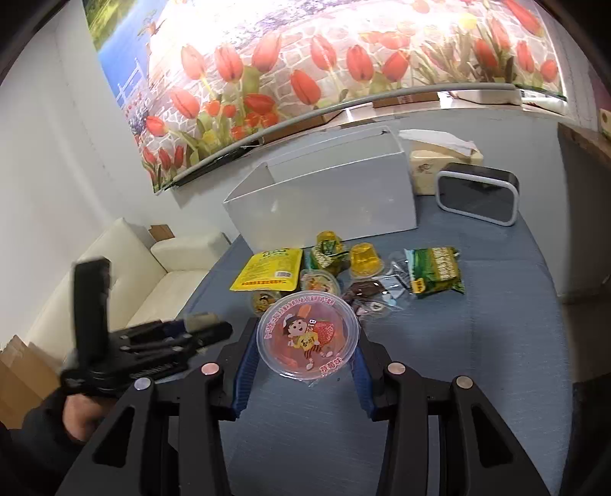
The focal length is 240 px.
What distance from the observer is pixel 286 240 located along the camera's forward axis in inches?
15.17

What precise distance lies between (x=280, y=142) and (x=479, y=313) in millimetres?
627

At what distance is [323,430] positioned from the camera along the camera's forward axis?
16.9 cm

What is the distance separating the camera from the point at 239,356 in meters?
0.082

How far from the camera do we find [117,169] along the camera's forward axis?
93.3 cm

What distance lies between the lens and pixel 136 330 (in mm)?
205

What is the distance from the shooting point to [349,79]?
409 millimetres

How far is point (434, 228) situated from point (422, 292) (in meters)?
0.126

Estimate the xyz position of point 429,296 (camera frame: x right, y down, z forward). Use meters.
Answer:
(0.141, 0.036, 0.228)

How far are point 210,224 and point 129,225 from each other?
0.598m

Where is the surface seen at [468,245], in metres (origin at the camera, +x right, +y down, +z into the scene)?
(0.221, -0.025, 0.252)

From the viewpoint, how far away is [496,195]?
0.227 metres

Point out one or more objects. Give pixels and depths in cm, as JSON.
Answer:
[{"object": "red jelly cup", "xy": [307, 336], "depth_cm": 10.0}, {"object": "blue counter", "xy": [477, 343], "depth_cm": 16.5}]

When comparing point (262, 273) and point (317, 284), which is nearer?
point (317, 284)

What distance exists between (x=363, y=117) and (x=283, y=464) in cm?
68.0

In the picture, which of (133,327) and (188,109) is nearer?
(133,327)

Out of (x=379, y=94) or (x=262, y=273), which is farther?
(x=379, y=94)

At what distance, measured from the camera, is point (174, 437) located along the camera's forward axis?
194mm
